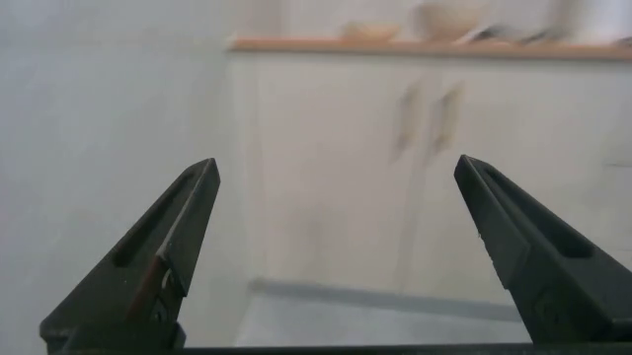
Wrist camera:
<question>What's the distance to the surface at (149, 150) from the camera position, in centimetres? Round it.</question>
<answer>44</answer>
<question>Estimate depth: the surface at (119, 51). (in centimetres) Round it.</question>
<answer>37</answer>
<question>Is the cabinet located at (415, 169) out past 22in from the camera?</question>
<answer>Yes</answer>
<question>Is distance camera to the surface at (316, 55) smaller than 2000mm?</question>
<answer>Yes</answer>
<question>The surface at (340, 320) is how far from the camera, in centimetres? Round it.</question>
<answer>96</answer>
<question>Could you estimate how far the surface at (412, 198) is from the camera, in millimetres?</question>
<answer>810</answer>
